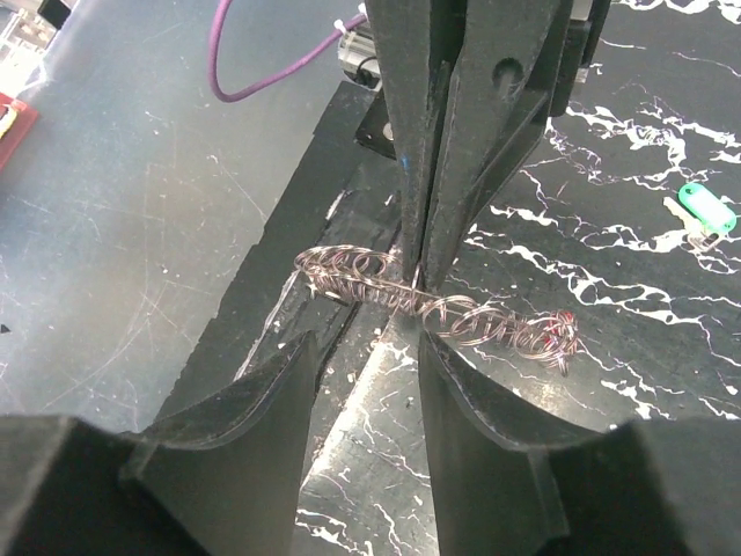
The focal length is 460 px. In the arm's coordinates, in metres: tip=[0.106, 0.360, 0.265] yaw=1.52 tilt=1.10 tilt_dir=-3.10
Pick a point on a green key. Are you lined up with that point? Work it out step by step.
Green key: pixel (706, 207)
Where the gripper would land if lowered straight down: (420, 372)
Error right in the picture ~ 0.235 m
Error up in the picture ~ 0.130 m
Picture right, in the arm's axes = (cos(yaw), sin(yaw)) = (cos(1.52), sin(1.52)) = (0.051, 0.999)
Picture up, in the arm's axes = (-sin(yaw), cos(yaw)) = (-0.999, 0.051)
Move = error right * picture right + error up * picture up = 0.235 * (0.051, 0.999) + 0.130 * (-0.999, 0.051) = (-0.118, 0.241) m
New position = tip + move = (0.106, 0.360) + (-0.118, 0.241) = (-0.012, 0.601) m
Distance to move = sqrt((-0.118)**2 + 0.241**2) = 0.268 m
Lined up (within 0.02 m)? 0.268 >= 0.02, so no
